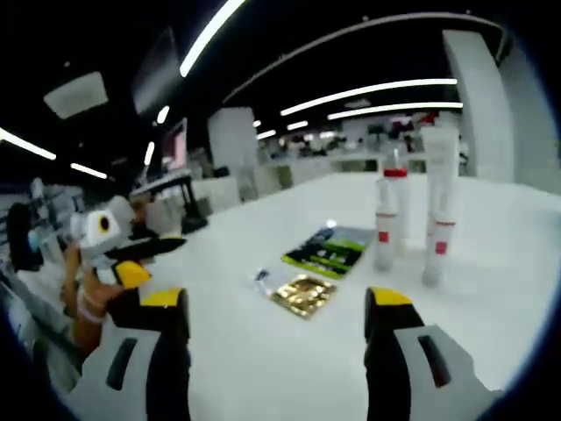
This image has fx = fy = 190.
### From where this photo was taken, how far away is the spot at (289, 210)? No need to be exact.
Around 61 cm

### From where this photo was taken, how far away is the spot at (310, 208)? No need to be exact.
Around 59 cm

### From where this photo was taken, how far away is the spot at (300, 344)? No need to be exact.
Around 15 cm

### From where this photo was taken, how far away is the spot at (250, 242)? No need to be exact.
Around 41 cm

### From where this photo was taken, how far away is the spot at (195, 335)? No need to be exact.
Around 17 cm

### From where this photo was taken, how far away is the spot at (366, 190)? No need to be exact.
Around 72 cm

